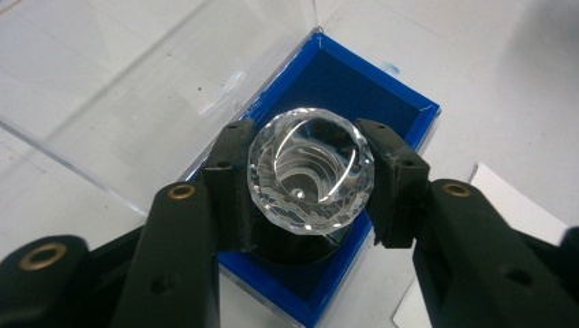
**Question:** Measure how much further back the surface at (x=564, y=92) is relative to the surface at (x=79, y=103).
(1) 4 cm
(2) 8 cm
**Answer:** 1

**Question:** How far back from the lens is the surface at (x=540, y=183)?
(1) 17 cm
(2) 37 cm
**Answer:** 1

**Question:** Guess how far the surface at (x=355, y=267) is from the lens.
(1) 14 cm
(2) 10 cm
(3) 21 cm
**Answer:** 1

**Question:** What's the distance from my viewpoint to the surface at (x=488, y=70)?
(1) 42 cm
(2) 20 cm
(3) 4 cm
(4) 9 cm
**Answer:** 2

**Question:** Am I right that the surface at (x=294, y=299) is closer to the camera than the surface at (x=496, y=59), or not?
(1) Yes
(2) No
**Answer:** 1

**Question:** If I drew a straight line from the surface at (x=496, y=59) to the surface at (x=79, y=103), how long would it be?
(1) 26 cm
(2) 14 cm
**Answer:** 1

